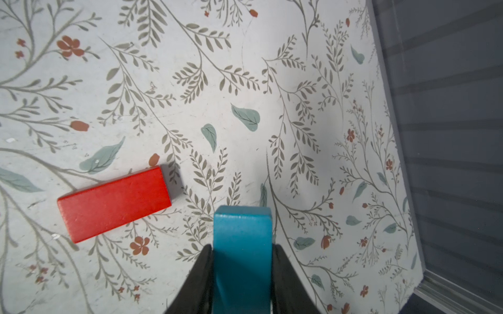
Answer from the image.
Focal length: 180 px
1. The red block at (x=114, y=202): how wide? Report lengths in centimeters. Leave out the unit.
2.9
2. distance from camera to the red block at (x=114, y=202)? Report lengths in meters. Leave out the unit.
0.119
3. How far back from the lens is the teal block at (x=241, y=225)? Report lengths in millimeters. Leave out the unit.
81
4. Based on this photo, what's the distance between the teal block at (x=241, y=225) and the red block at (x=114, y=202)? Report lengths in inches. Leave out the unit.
3.7
